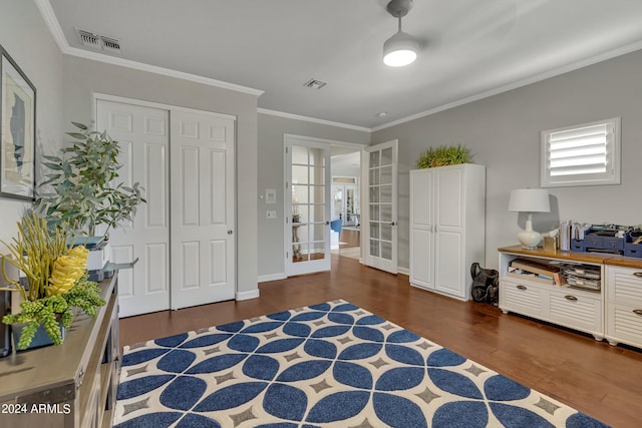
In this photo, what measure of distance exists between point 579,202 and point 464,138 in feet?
5.10

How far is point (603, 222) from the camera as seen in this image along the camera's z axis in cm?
291

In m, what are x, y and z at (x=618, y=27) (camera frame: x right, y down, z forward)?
(2.37, -1.49, 2.41)

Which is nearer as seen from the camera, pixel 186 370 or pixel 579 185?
pixel 186 370

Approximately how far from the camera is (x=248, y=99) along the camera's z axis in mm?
3721

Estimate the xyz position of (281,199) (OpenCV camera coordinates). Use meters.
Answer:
(-0.62, -0.22, 4.77)

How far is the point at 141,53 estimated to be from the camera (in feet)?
9.35

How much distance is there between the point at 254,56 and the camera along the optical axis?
2904 millimetres

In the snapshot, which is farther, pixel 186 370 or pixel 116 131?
pixel 116 131

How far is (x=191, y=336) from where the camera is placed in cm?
271

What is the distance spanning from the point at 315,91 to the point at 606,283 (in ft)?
11.5

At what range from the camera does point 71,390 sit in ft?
2.64

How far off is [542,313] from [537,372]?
1.08m

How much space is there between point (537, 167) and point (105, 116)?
4.58 metres

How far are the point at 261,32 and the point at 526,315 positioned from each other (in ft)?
12.2

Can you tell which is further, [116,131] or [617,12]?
[116,131]

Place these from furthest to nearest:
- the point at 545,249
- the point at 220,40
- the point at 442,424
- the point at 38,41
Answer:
the point at 545,249
the point at 220,40
the point at 38,41
the point at 442,424

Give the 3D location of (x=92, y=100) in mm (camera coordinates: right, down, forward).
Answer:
(-2174, -1080, 2887)

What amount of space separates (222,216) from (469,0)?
3074mm

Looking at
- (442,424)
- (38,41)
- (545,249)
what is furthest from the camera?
(545,249)

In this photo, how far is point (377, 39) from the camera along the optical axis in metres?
2.60

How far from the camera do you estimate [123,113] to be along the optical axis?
3066 mm

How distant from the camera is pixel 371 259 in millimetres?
5625
